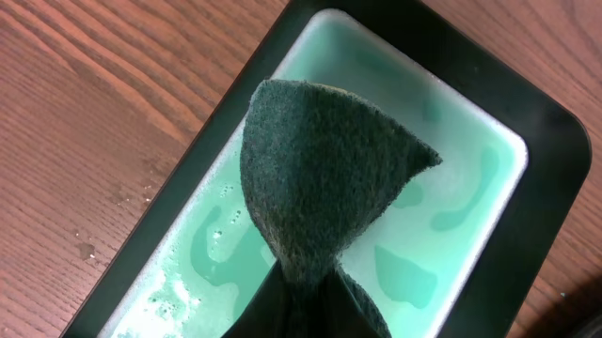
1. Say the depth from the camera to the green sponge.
approx. 8.5 cm
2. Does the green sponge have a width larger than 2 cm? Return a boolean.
true
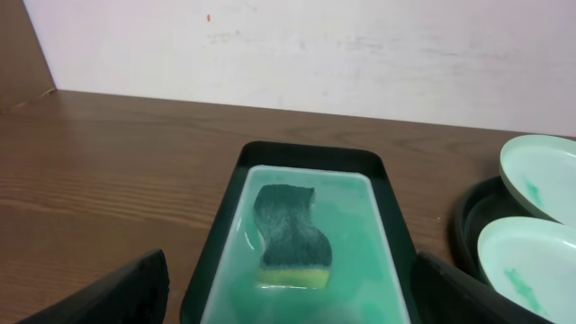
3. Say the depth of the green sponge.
approx. 29.0 cm
